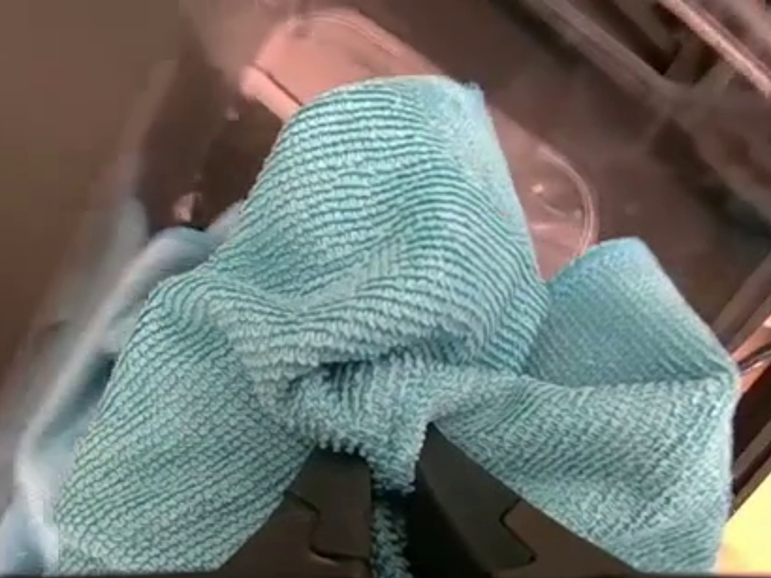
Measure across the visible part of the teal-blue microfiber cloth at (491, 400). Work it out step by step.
Real span ≈ 10.0 cm
Opposite edges: (151, 296), (728, 473)
Apparent span = √((728 − 151)² + (473 − 296)²) = 604 px
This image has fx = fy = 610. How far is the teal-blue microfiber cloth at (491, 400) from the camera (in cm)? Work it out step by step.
Distance from the camera = focal length × real span ÷ apparent span = 610 × 10.0 ÷ 604 = 10.1 cm
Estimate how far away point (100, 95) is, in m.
0.213
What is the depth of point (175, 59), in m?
0.215
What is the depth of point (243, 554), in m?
0.062
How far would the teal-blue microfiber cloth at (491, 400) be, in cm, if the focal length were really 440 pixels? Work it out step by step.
Distance from the camera = focal length × real span ÷ apparent span = 440 × 10.0 ÷ 604 = 7.3 cm
